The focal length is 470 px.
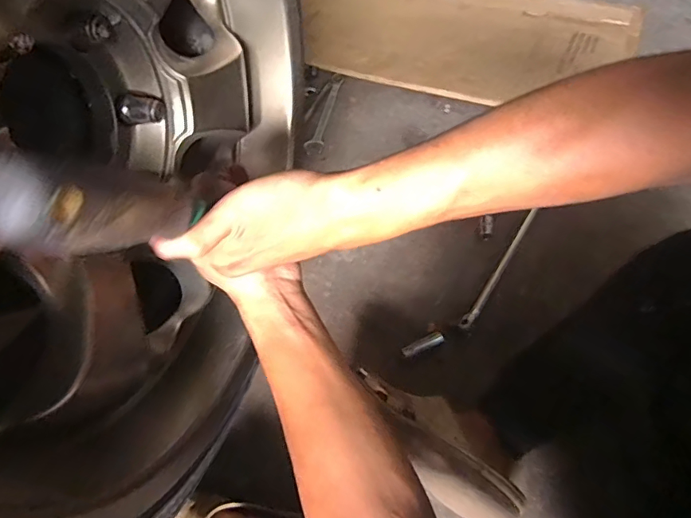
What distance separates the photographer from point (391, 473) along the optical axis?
0.279m

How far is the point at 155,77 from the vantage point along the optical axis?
390mm

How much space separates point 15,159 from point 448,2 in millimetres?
1479

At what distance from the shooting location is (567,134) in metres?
0.238

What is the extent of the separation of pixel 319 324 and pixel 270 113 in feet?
0.980

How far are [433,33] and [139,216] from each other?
4.240 ft

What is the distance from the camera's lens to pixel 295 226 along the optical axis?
0.284 metres

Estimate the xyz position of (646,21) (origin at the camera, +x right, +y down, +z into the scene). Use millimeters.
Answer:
(812, -639, 1258)

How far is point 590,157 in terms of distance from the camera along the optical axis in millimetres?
237

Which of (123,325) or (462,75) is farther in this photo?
(462,75)

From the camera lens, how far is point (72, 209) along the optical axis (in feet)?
0.529

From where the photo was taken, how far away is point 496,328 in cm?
78.7

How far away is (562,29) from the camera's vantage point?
1.270m

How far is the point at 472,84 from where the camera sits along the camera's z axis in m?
1.117

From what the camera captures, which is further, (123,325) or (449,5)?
(449,5)

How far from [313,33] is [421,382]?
989mm

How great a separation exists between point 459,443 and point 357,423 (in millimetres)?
309

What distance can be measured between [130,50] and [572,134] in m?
0.329

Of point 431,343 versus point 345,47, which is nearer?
point 431,343

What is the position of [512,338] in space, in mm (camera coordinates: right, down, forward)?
(278, 132, 783)

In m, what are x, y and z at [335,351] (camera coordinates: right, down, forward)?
(-0.007, 0.065, 0.331)

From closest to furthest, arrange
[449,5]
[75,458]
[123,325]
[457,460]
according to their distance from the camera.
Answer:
[75,458]
[123,325]
[457,460]
[449,5]

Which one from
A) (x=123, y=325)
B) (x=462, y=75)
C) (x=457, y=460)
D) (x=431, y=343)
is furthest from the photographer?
(x=462, y=75)
